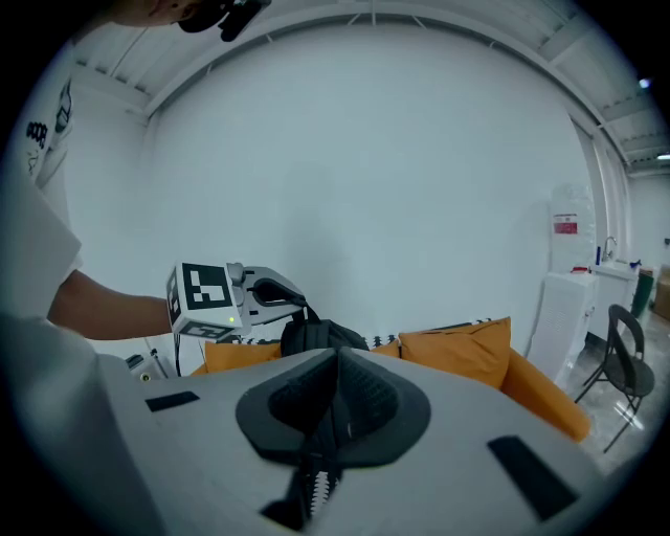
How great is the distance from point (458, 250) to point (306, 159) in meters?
0.842

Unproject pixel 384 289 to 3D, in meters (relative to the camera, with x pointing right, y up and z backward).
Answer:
(0.233, -0.097, -0.707)

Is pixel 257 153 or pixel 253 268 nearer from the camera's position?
pixel 253 268

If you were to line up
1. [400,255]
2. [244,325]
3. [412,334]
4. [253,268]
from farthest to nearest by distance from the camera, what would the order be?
[400,255], [412,334], [253,268], [244,325]

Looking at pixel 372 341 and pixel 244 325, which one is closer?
pixel 244 325

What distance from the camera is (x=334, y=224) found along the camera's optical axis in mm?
695

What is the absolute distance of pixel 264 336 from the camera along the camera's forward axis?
823 millimetres

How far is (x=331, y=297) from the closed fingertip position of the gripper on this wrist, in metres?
0.645

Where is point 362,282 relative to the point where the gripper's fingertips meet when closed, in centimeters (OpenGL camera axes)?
(13.7, -1.0, -60.9)

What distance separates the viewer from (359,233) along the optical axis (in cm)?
68.7

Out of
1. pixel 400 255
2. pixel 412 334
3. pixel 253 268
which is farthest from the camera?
pixel 400 255

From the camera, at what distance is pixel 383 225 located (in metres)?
0.668

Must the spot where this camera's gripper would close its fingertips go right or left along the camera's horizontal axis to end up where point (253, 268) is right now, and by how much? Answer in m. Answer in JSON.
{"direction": "left", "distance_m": 0.129}

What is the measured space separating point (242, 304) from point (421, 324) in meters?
0.786

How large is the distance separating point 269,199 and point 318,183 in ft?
0.843

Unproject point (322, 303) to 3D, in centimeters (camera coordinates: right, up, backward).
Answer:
(-5.5, -16.9, -75.5)

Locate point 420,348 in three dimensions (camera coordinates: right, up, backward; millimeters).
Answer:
(331, -307, -527)

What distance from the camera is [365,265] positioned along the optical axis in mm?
703

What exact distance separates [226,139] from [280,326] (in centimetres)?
115.5

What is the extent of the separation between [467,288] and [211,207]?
4.806 feet

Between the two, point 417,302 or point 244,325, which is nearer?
point 244,325

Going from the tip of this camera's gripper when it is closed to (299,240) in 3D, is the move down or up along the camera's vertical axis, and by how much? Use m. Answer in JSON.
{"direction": "up", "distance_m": 0.185}

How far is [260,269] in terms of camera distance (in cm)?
25.9

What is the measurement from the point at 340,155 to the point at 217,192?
2.380 feet

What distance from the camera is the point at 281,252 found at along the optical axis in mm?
748

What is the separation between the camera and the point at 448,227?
626mm

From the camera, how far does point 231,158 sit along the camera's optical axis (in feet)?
2.315
